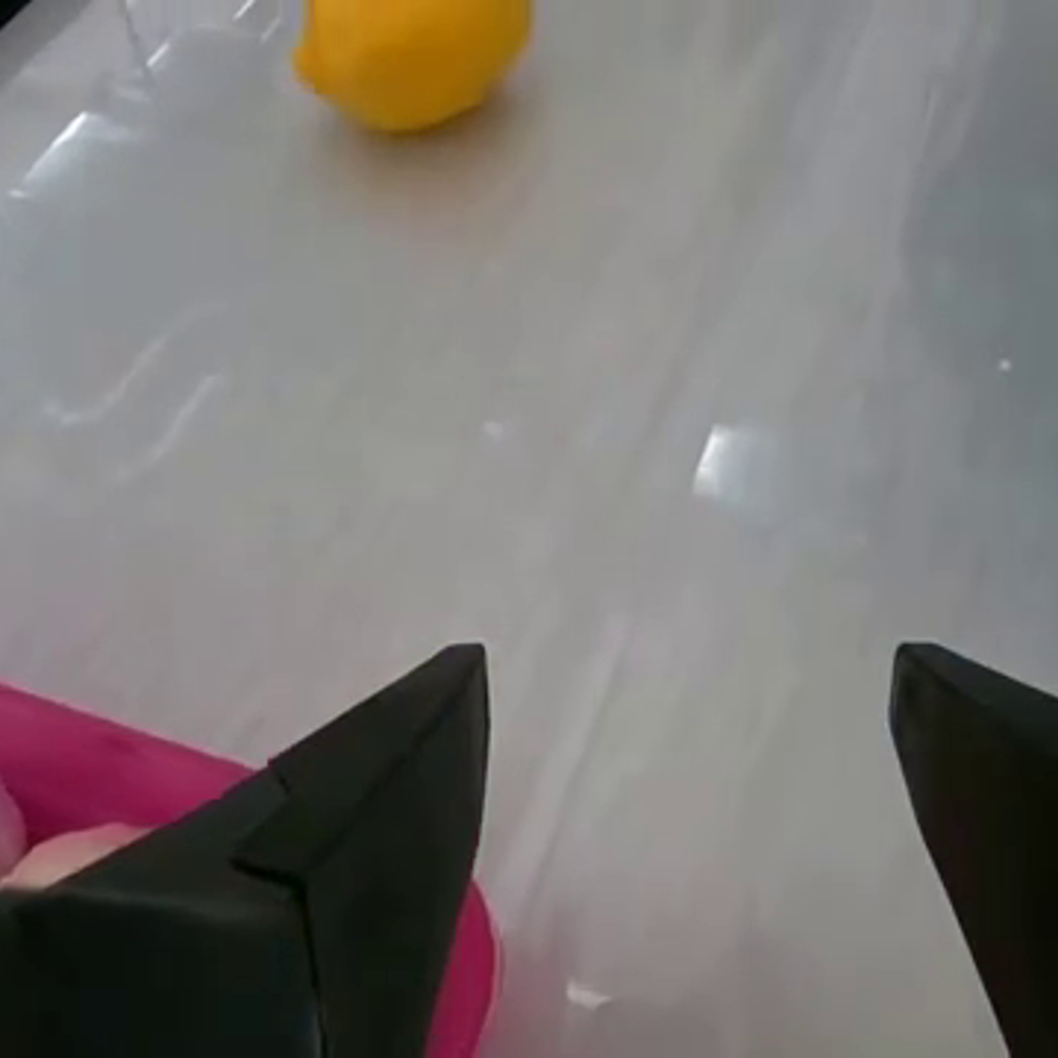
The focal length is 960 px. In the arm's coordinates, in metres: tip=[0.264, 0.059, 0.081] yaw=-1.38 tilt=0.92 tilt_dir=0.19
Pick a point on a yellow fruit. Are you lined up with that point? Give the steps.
Yellow fruit: at (404, 60)
Going straight down, the gripper lands at: (657, 884)
Error right in the picture ≈ -0.066 m
Error up in the picture ≈ 0.209 m
Picture right, in the arm's axes = (cos(yaw), sin(yaw)) = (cos(-1.38), sin(-1.38)) = (0.190, -0.982)
Picture up, in the arm's axes = (-sin(yaw), cos(yaw)) = (0.982, 0.190)
Move = error right · picture right + error up · picture up = -0.066 · (0.190, -0.982) + 0.209 · (0.982, 0.190) = (0.193, 0.105) m
New position = tip + move = (0.264, 0.059) + (0.193, 0.105) = (0.457, 0.164) m
Distance to move = √(0.193² + 0.105²) = 0.220 m
Lined up (within 0.02 m)? 0.220 ≥ 0.02, so no
